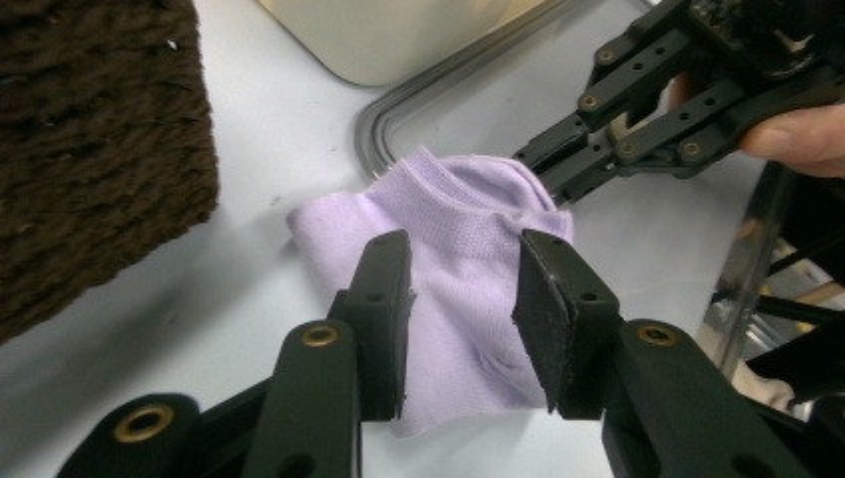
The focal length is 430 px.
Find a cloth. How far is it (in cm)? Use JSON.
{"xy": [465, 202], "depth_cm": 15.0}
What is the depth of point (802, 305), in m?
1.123
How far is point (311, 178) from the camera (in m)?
0.174
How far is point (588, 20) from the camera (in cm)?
30.5
